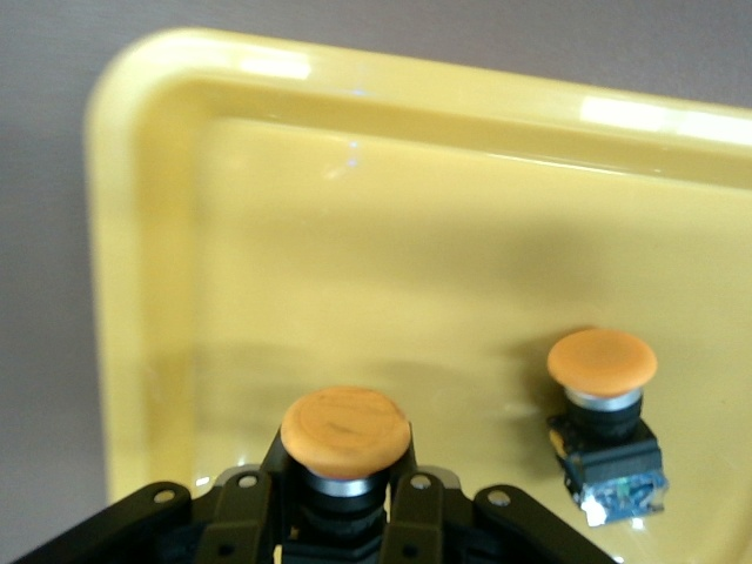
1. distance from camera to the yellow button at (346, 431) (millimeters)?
130 millimeters, roughly.
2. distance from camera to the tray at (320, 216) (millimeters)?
178 millimeters, roughly.
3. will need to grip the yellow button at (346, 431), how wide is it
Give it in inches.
1.5 inches
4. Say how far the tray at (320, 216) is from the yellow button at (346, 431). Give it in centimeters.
Around 8.5 centimeters.
